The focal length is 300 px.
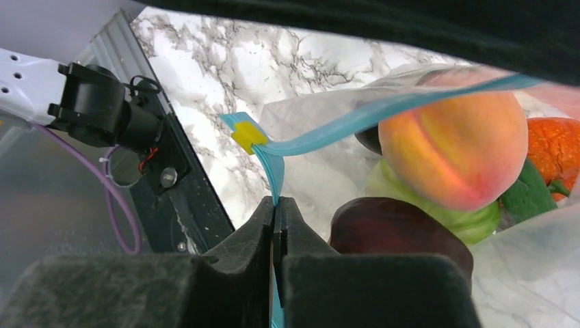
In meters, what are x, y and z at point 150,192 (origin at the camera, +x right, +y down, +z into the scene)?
(-0.210, 0.039, 0.438)

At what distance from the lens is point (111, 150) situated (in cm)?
48.8

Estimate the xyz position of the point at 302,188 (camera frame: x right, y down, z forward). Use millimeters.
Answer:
(12, 26, 349)

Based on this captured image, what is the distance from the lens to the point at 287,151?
5.10 inches

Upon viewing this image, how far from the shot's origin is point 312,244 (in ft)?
0.28

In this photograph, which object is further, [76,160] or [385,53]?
[76,160]

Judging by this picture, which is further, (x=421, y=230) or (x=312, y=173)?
(x=312, y=173)

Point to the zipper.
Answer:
(383,113)

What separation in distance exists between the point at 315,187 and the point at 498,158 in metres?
0.21

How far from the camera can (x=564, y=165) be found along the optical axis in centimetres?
19.6

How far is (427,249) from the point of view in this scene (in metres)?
0.17

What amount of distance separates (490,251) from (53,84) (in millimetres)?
468

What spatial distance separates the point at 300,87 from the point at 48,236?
51.0cm

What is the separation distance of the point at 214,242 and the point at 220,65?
256 millimetres

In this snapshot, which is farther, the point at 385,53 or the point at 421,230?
the point at 385,53

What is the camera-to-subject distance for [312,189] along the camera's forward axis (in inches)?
13.54

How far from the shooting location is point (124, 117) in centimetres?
38.9

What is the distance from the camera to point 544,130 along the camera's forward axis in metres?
0.20
